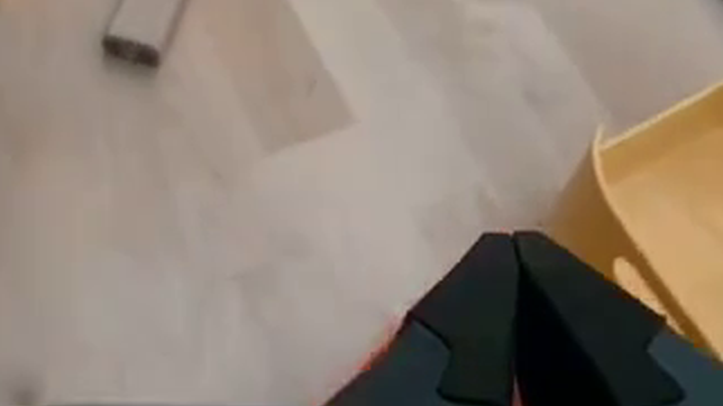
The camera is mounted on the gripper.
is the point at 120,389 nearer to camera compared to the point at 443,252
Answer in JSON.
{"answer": true}
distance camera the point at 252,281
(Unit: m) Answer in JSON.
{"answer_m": 0.295}
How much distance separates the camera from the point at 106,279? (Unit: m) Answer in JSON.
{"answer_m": 0.281}
